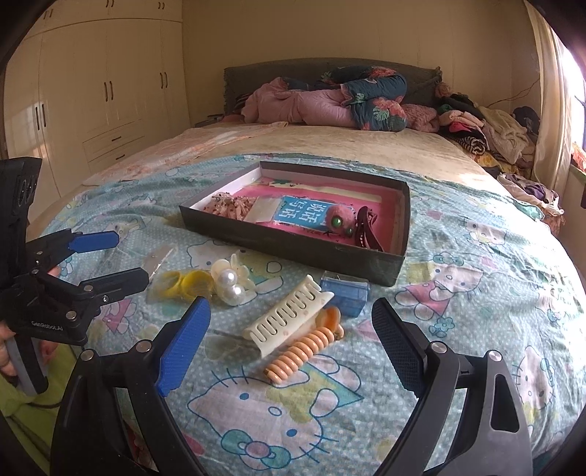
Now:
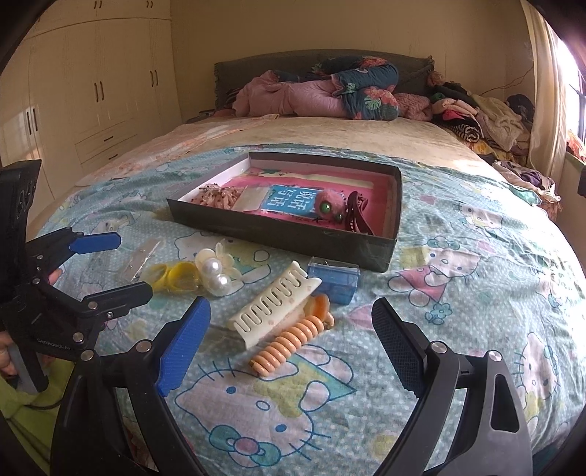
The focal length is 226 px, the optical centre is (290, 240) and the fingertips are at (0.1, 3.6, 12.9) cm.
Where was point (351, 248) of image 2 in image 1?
[361, 262]
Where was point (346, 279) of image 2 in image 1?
[357, 293]
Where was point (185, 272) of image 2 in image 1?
[198, 281]
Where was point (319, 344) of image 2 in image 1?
[329, 354]
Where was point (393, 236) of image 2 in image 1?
[401, 252]
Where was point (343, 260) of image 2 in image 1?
[353, 275]
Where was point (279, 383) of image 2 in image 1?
[291, 390]
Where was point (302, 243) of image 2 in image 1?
[314, 257]
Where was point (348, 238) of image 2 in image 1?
[359, 254]
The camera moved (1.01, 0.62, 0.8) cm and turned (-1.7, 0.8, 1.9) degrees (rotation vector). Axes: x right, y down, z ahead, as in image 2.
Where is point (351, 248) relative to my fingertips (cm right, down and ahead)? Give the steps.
Match in image 1: (361, 262)
Lens distortion: small
With the camera's turn undone = (361, 262) rotated by (1.7, -0.8, -1.9) degrees = (358, 253)
Disparity in x = 358 - 351 = 7 px, too small to triangulate
Estimated depth: about 20.4 cm
Right of the camera = (x - centre x) * depth / focal length = (351 - 290) * 20.4 / 226 = 5.5 cm
Down from the camera = (y - centre y) * depth / focal length = (248 - 240) * 20.4 / 226 = 0.7 cm
From the fingertips = (right, down, depth) - fingertips = (5.5, 0.7, 20.4) - (0.1, 3.6, 12.9) = (5.4, -2.9, 7.5) cm
Between the fingers? no
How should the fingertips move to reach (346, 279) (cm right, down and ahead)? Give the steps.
Match in image 1: (357, 293)
Lens distortion: small
With the camera's turn undone = (357, 293) rotated by (1.7, -0.8, -1.9) degrees = (355, 284)
Disparity in x = 355 - 346 = 9 px, too small to triangulate
Estimated depth: about 17.7 cm
Right of the camera = (x - centre x) * depth / focal length = (346 - 290) * 17.7 / 226 = 4.4 cm
Down from the camera = (y - centre y) * depth / focal length = (279 - 240) * 17.7 / 226 = 3.1 cm
From the fingertips = (right, down, depth) - fingertips = (4.4, 3.1, 17.7) - (0.1, 3.6, 12.9) = (4.3, -0.5, 4.8) cm
Between the fingers? no
